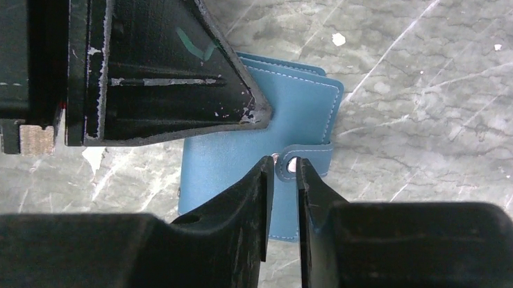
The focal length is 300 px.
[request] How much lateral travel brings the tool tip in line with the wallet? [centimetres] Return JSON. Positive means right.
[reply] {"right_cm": -3.5}
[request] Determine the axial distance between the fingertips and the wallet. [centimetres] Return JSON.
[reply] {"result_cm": 1.5}
